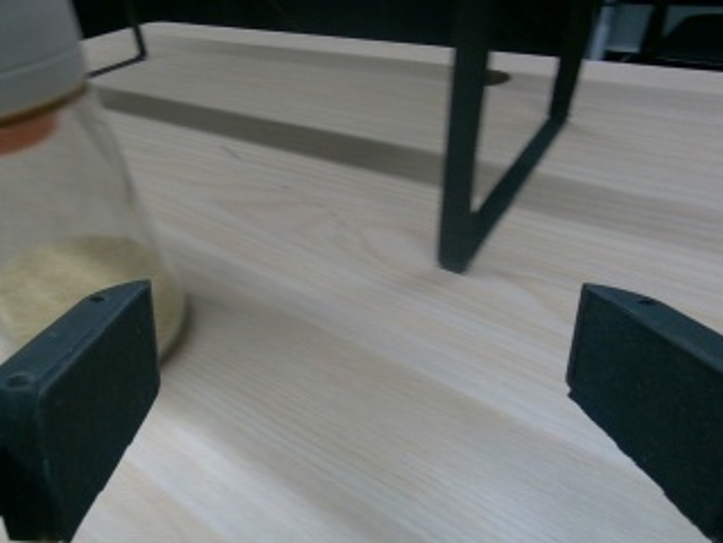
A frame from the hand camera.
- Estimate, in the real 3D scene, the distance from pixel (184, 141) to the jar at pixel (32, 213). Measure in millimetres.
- 267mm.
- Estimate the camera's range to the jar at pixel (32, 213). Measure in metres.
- 0.153m.
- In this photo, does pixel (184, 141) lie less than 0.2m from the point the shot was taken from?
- Nope.
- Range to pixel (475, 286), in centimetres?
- 23.8cm.
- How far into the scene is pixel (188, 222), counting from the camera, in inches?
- 11.5in.
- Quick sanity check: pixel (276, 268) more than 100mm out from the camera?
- Yep.
